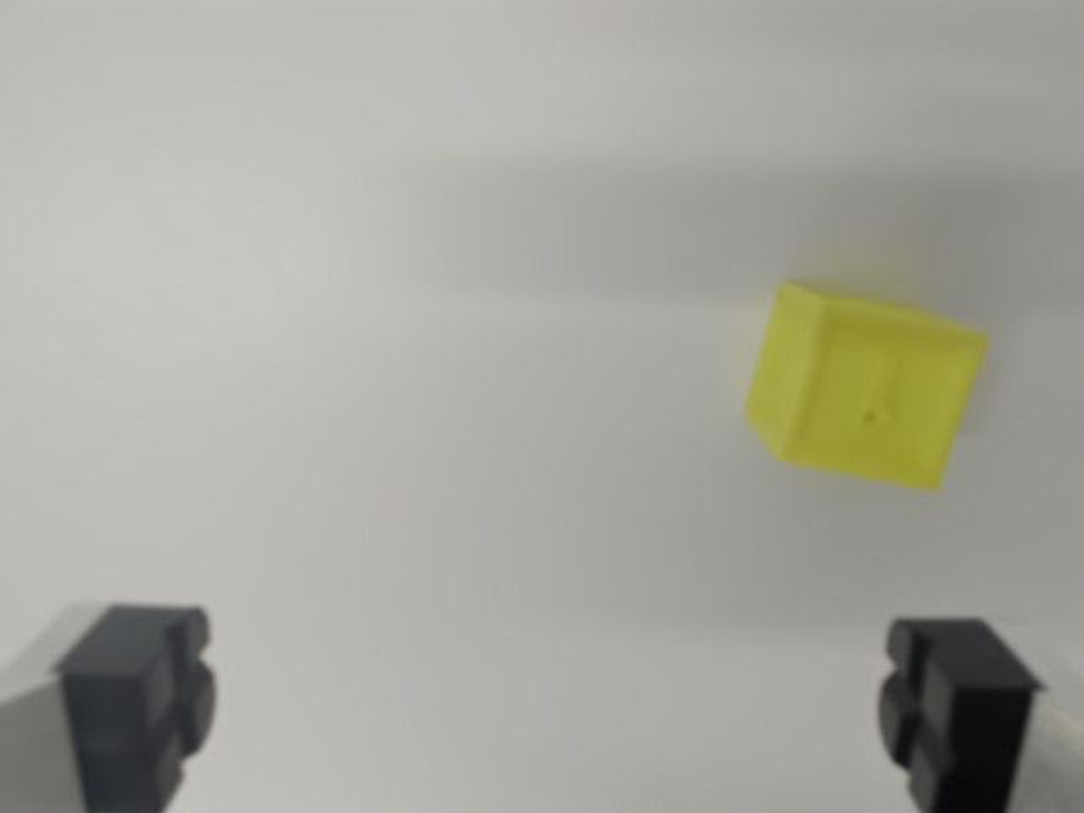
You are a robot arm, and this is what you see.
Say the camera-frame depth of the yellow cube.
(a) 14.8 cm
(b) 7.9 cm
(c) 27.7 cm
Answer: c
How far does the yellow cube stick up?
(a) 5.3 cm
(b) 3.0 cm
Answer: a
